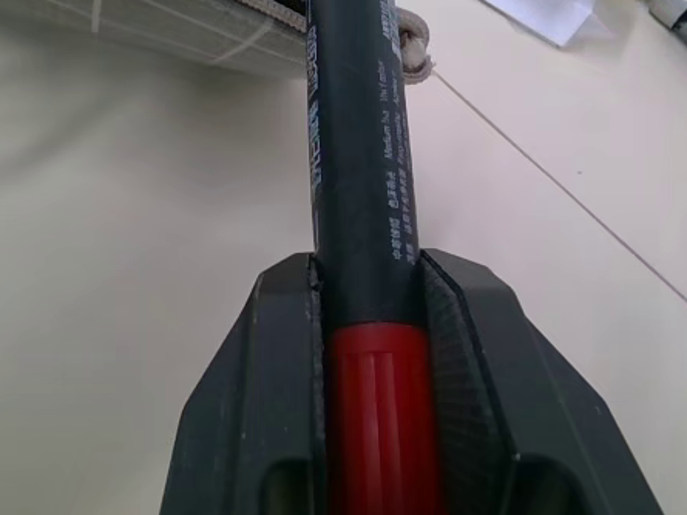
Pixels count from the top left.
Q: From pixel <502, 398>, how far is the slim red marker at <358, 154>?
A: 4.8 cm.
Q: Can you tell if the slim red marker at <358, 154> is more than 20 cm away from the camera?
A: No.
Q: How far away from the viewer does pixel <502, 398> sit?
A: 6.3 cm.
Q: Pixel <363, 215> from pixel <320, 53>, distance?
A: 3.5 cm.
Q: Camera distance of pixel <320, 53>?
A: 10.9 cm.
